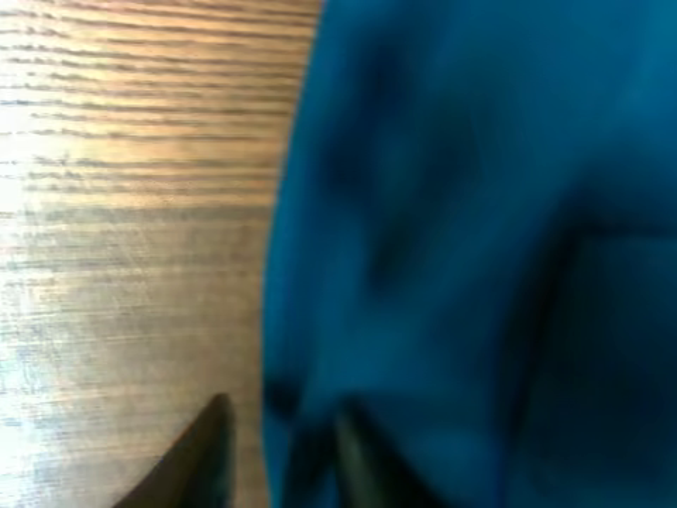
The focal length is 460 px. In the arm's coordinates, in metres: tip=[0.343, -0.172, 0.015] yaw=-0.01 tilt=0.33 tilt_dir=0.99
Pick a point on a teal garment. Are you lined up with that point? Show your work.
Teal garment: pixel (502, 274)
Where the gripper would land: (270, 373)
Offset right in the image ≈ 0.060 m
Offset up in the image ≈ 0.025 m
Image right, in the arm's axes = (cos(yaw), sin(yaw)) = (cos(-0.01), sin(-0.01)) = (1.000, -0.010)
Image up, in the arm's axes = (-sin(yaw), cos(yaw)) = (0.010, 1.000)
Move = offset right * image right + offset up * image up = 0.060 * (1.000, -0.010) + 0.025 * (0.010, 1.000) = (0.060, 0.024) m
Target = tip + move = (0.343, -0.172) + (0.060, 0.024) = (0.403, -0.148) m
Distance to move = sqrt(0.060^2 + 0.024^2) = 0.065 m
Lined up (within 0.02 m)? 0.065 >= 0.02, so no
